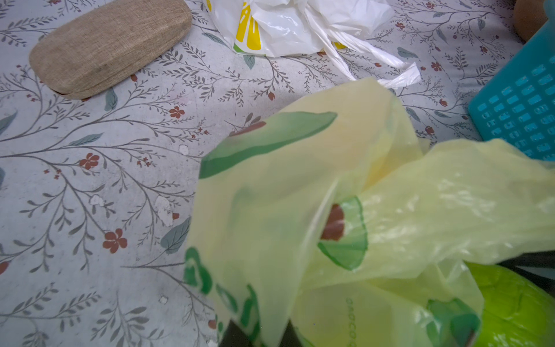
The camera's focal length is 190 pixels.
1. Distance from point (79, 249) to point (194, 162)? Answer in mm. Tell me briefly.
Approximately 111 mm.
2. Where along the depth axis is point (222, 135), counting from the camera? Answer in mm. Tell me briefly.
Close to 201 mm.
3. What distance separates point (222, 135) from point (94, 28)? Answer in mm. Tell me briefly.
Somewhere around 149 mm.
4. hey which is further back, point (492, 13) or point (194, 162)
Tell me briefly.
Point (492, 13) lies farther out.
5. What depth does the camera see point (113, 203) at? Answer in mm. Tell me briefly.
Somewhere near 171 mm.
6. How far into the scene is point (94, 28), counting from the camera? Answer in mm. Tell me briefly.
I'd say 181 mm.
